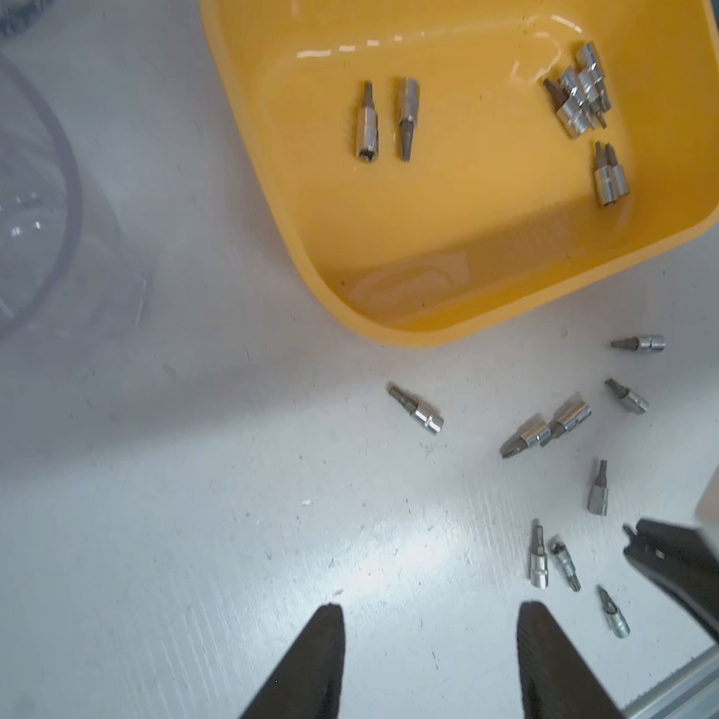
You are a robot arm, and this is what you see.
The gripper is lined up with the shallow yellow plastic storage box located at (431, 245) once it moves 0.8 inches right and 1.7 inches up.
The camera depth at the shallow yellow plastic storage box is 9.3 inches.
